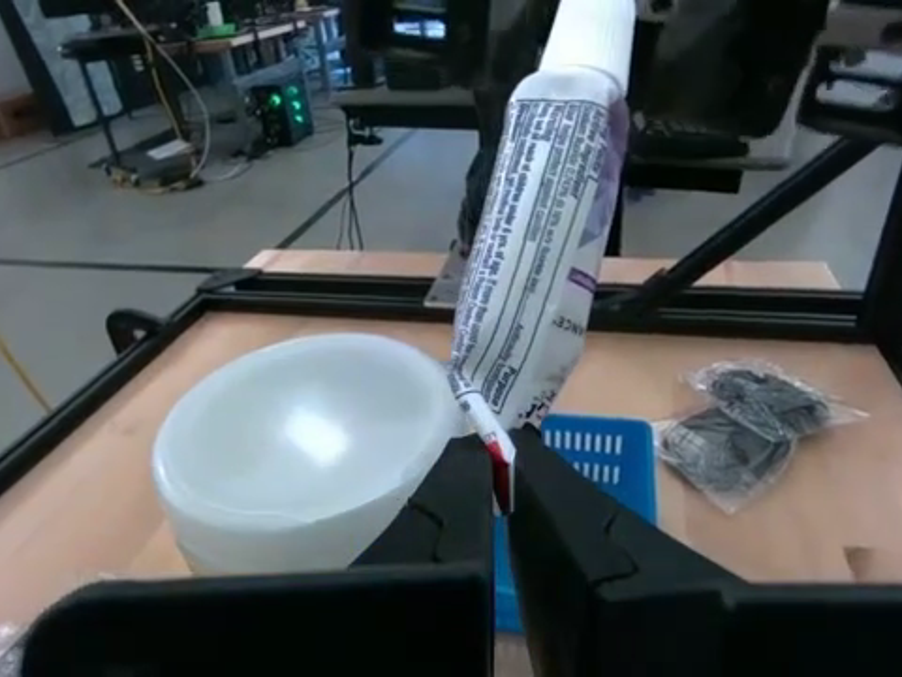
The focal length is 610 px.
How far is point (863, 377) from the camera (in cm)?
52.4
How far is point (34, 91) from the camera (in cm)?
522.7
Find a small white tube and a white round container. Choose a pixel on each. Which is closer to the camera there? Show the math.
Small white tube: pixel (534, 245), depth: about 10.8 cm
White round container: pixel (305, 452), depth: about 19.2 cm
Depths: 10.8 < 19.2
Closer: small white tube
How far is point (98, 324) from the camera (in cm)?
258.4
